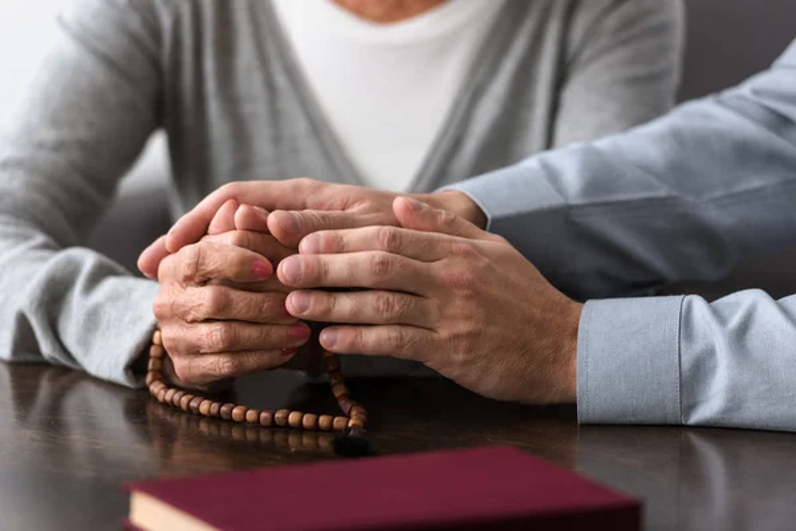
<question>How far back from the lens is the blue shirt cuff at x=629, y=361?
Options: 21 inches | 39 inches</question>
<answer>39 inches</answer>
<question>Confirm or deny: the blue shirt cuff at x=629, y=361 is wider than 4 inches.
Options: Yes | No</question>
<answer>No</answer>
